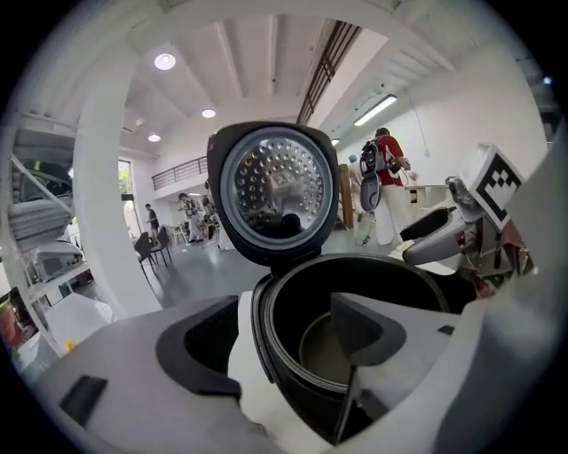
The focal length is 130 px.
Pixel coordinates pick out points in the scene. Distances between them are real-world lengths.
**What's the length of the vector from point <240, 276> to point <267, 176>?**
1.74 metres

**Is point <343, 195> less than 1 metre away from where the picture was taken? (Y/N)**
N

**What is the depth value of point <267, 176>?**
0.23 metres

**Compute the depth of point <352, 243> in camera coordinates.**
1.88 metres

